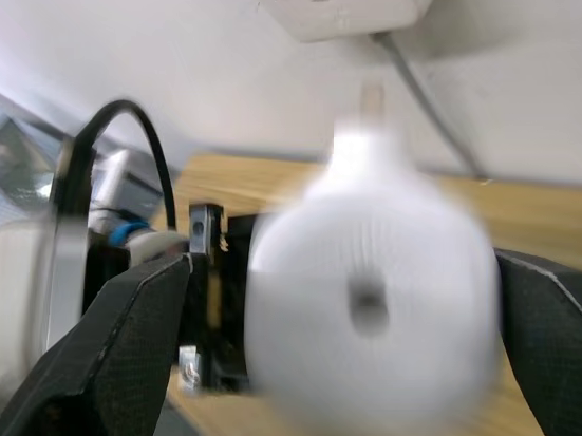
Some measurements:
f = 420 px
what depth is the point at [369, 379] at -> around 8.5 cm
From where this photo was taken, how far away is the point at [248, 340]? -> around 9.8 cm
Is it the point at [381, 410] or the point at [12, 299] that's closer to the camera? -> the point at [381, 410]
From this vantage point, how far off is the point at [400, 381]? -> around 8.3 cm
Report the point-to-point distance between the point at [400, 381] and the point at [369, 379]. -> around 0.7 cm
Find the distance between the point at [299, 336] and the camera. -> around 9.2 cm
